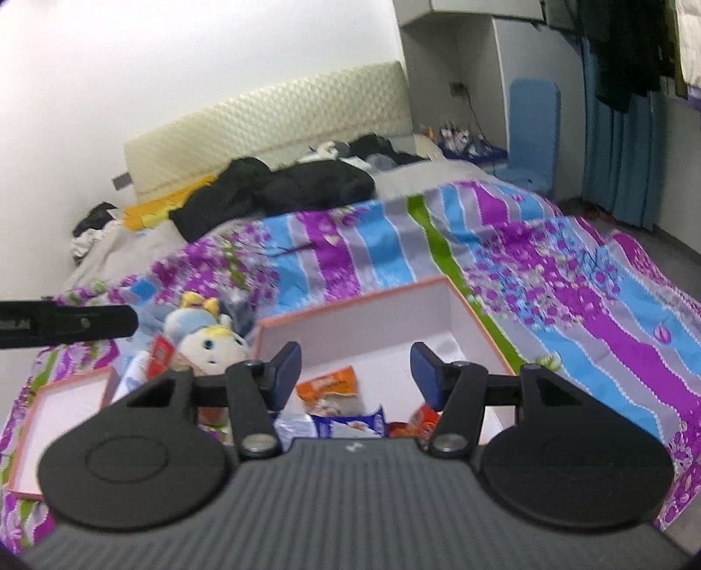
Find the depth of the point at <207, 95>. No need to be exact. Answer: 1.6 m
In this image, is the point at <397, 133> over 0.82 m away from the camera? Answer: Yep
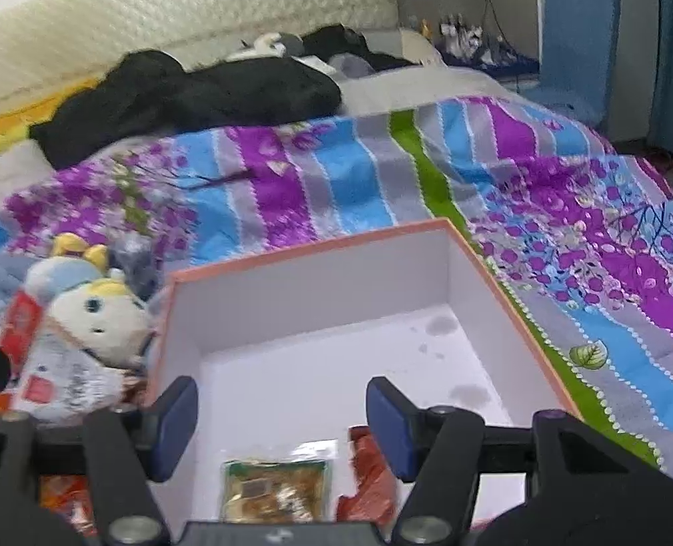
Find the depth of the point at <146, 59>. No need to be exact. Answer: 1.1 m
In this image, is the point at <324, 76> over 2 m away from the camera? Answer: Nope
